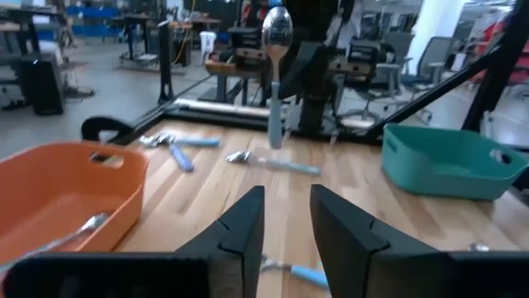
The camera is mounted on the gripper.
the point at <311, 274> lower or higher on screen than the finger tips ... lower
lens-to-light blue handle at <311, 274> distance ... 11 inches
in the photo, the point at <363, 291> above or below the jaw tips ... below
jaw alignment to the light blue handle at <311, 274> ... right: 1 inch / down: 6 inches
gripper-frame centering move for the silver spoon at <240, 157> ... left: 2 inches; down: 5 inches
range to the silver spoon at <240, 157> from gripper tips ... 16 inches
